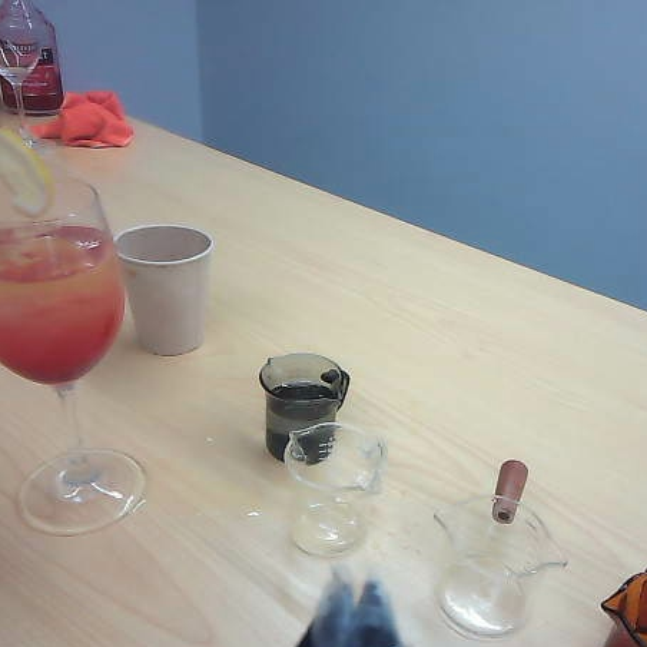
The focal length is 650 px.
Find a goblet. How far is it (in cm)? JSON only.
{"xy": [40, 309], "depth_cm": 31.8}
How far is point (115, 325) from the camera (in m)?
0.359
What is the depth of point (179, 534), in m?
0.409
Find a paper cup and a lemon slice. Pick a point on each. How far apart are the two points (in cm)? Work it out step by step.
Paper cup: pixel (165, 285), depth ≈ 52.0 cm
Lemon slice: pixel (16, 169), depth ≈ 33.5 cm
Gap across the image ≈ 4.4 cm
Depth gap = 52.0 − 33.5 = 18.5 cm
Straight-line distance = √(gap across the image² + depth gap²) = √(4.4² + 18.5²) = 19.0 cm
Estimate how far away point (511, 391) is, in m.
0.584
